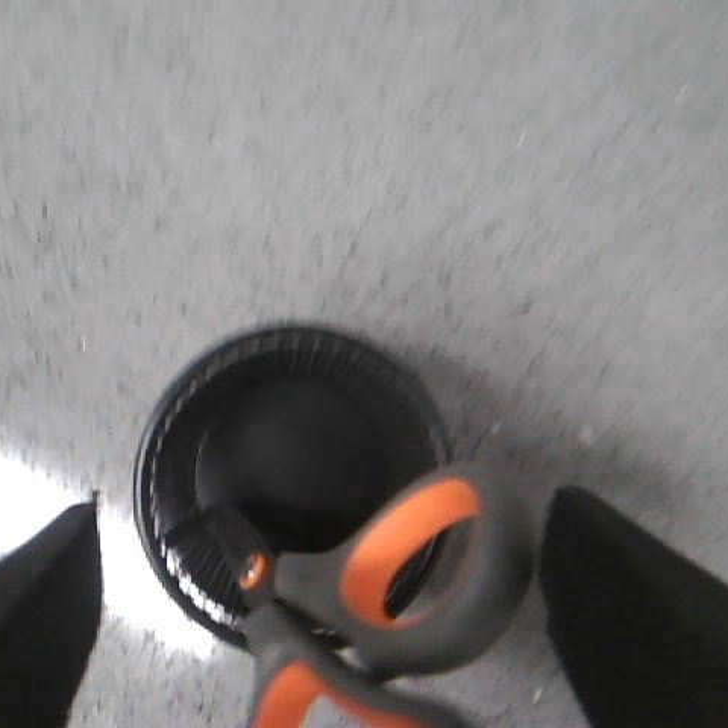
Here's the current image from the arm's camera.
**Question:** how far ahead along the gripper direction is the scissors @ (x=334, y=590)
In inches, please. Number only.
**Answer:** 0.6

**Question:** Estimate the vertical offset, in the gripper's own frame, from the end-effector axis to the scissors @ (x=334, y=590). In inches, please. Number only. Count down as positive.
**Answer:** 0.8

